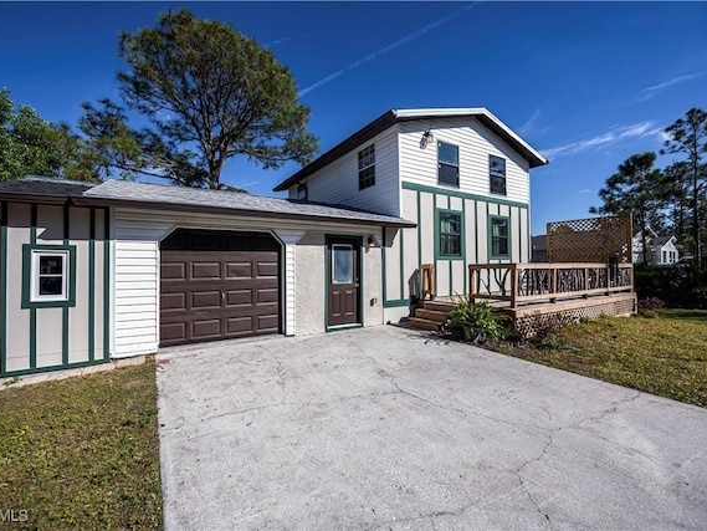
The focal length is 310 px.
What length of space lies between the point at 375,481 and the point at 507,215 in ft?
34.1

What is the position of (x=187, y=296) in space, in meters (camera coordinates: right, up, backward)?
(-3.11, -0.58, -5.65)

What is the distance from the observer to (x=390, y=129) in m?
8.61

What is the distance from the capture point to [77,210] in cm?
463

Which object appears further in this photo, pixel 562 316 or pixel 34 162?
pixel 34 162

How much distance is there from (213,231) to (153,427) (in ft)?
12.7

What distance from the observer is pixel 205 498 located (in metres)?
2.01

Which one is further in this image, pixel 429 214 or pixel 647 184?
pixel 647 184

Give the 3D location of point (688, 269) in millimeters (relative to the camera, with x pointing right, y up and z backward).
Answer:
(12085, -139, -11785)

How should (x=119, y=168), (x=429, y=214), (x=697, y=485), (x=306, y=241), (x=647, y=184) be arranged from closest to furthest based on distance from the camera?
(x=697, y=485), (x=306, y=241), (x=429, y=214), (x=119, y=168), (x=647, y=184)

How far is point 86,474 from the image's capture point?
217cm

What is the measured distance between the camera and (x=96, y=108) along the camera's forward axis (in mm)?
11389

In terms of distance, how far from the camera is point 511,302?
6.87 metres

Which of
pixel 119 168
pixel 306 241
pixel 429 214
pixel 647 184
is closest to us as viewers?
pixel 306 241

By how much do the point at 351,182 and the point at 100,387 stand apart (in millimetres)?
8356

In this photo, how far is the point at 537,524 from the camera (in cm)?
186

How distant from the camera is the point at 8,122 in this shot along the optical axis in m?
13.0

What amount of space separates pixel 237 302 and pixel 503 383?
4813mm

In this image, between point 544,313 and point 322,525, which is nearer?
point 322,525

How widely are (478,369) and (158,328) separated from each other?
17.6 feet

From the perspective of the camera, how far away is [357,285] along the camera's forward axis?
24.9 feet

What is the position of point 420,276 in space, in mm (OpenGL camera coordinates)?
(1818, -310, -8621)

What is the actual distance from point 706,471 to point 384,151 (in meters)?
8.21
